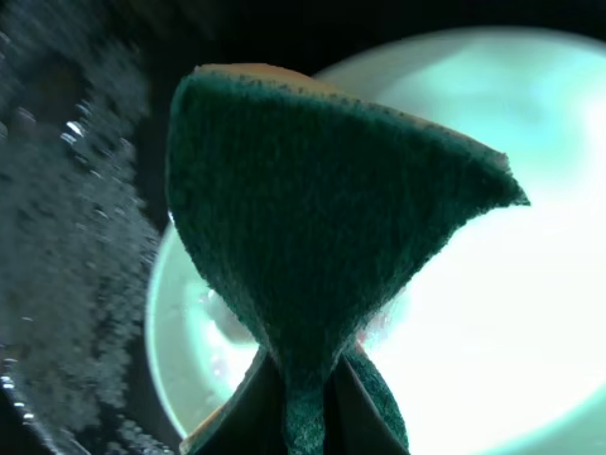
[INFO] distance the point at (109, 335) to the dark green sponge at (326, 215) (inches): 4.4
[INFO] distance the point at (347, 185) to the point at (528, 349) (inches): 4.9
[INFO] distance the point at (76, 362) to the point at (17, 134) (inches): 3.3
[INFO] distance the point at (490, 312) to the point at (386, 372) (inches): 1.7
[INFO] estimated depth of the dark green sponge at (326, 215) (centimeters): 7.1
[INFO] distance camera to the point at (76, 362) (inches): 5.9
